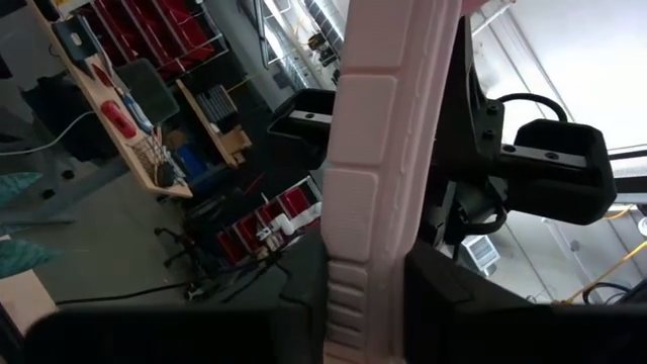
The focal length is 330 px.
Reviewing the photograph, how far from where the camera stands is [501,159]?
0.589 ft

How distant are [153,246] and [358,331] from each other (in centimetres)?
352.6

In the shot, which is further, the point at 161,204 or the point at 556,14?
the point at 161,204

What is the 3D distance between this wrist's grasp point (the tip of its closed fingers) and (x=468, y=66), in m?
0.103

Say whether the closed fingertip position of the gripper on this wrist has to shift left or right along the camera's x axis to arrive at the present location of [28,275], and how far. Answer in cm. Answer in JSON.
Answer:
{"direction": "left", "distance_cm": 53.5}

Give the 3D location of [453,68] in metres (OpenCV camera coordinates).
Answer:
(0.059, -0.054, 0.150)

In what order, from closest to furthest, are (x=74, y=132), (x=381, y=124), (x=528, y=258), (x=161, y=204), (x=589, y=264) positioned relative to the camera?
(x=381, y=124)
(x=74, y=132)
(x=589, y=264)
(x=528, y=258)
(x=161, y=204)

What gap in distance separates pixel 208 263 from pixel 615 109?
3820 millimetres

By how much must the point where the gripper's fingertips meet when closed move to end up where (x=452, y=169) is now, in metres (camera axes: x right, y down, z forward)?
(0.059, -0.028, 0.069)

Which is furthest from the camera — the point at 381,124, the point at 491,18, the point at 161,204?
the point at 161,204

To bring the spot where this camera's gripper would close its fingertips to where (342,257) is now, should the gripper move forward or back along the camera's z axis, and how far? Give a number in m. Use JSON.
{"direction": "back", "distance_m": 0.023}

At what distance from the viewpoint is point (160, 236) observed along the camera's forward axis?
3.422m

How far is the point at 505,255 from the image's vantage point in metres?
3.823

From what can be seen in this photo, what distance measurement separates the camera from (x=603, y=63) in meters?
2.004

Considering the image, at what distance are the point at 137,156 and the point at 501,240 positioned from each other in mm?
3737

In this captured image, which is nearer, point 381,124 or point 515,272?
point 381,124

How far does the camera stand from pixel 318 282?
0.230ft

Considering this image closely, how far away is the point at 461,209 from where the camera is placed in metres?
0.256

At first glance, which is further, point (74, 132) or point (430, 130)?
point (74, 132)

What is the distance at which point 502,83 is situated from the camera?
270.4 centimetres

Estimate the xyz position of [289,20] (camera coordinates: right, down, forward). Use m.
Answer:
(-0.476, -2.177, 4.314)

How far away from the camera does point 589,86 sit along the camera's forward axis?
2144 mm

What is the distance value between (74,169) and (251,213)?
183.0 centimetres

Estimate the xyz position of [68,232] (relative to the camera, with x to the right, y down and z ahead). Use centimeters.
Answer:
(-170.8, 31.1, 215.0)

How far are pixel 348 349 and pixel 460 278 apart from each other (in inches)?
1.54

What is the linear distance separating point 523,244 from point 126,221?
13.067 ft

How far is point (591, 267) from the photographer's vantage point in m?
2.932
